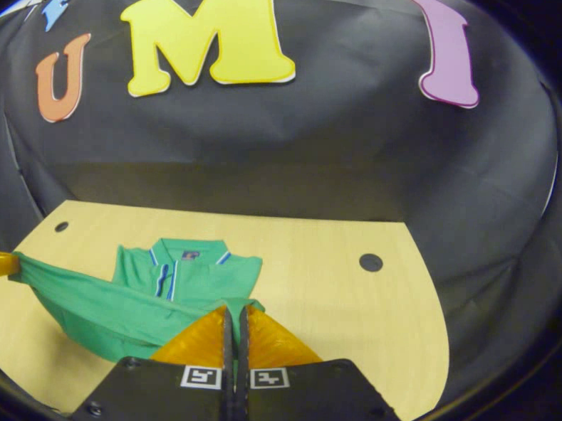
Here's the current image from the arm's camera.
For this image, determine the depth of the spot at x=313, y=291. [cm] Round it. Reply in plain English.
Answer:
The spot at x=313, y=291 sits 39cm from the camera.
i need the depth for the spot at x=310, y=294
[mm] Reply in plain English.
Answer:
In this image, the depth of the spot at x=310, y=294 is roughly 381mm.
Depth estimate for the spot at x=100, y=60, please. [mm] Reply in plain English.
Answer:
The range from the camera to the spot at x=100, y=60 is 282mm.
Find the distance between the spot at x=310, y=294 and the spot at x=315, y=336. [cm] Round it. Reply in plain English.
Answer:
The segment joining the spot at x=310, y=294 and the spot at x=315, y=336 has a length of 9cm.
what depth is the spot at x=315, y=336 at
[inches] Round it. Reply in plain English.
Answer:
In camera coordinates, the spot at x=315, y=336 has a depth of 12in.
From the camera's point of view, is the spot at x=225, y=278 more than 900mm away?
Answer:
No.
